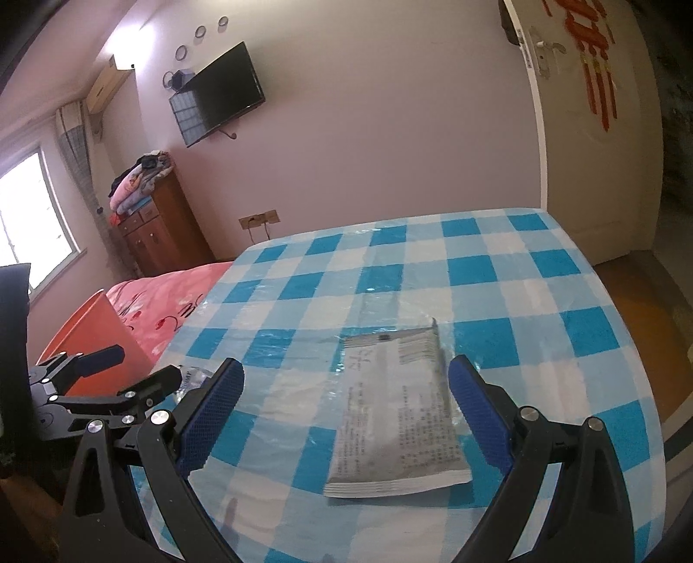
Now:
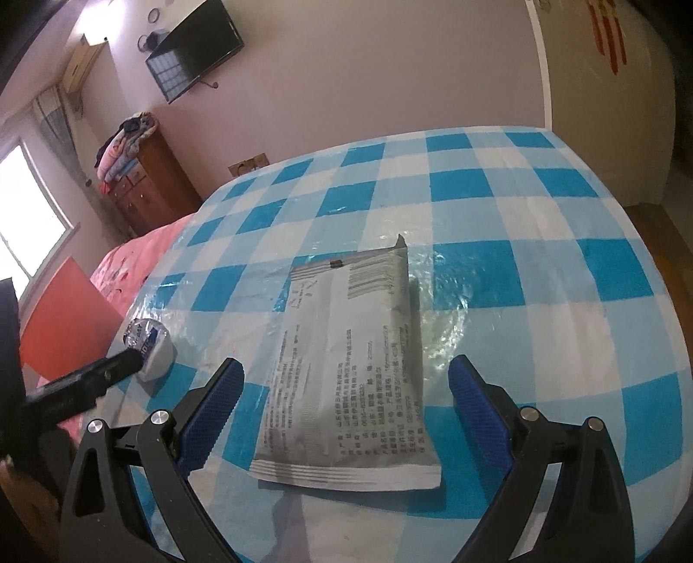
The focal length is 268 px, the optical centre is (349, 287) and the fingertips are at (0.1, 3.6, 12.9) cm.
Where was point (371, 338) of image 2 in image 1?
[421, 391]
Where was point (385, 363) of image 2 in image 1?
[432, 406]
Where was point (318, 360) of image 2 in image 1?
[382, 407]
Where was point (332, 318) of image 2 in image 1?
[390, 378]
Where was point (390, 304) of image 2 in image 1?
[433, 368]
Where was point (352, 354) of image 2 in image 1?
[409, 402]
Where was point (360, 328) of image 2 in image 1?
[412, 385]
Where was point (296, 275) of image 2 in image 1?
[348, 344]
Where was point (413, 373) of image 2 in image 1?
[449, 412]
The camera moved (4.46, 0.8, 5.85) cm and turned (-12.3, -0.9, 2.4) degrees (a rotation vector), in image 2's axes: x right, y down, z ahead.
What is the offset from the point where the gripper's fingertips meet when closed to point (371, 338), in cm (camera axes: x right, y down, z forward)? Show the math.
Match in image 1: (421, 391)
Lens distortion: too large to triangulate
Depth by eye ≈ 12.1 cm
Right of the camera = (x - centre x) · depth / focal length = (371 - 349) · 12.1 / 268 = 1.0 cm
Down from the camera = (y - centre y) · depth / focal length = (338 - 287) · 12.1 / 268 = 2.3 cm
From the fingertips = (right, down, depth) - fingertips = (1.0, 2.3, 12.1) - (0.1, 3.6, 12.9) = (0.9, -1.3, -0.8) cm
If I closed now, would that point be between the fingertips? maybe
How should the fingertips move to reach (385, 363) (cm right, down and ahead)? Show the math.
Match in image 1: (432, 406)
Lens distortion: too large to triangulate
Depth by eye ≈ 11.0 cm
Right of the camera = (x - centre x) · depth / focal length = (385 - 349) · 11.0 / 268 = 1.5 cm
Down from the camera = (y - centre y) · depth / focal length = (363 - 287) · 11.0 / 268 = 3.1 cm
From the fingertips = (right, down, depth) - fingertips = (1.5, 3.1, 11.0) - (0.1, 3.6, 12.9) = (1.4, -0.5, -1.9) cm
If I closed now, would that point be between the fingertips? yes
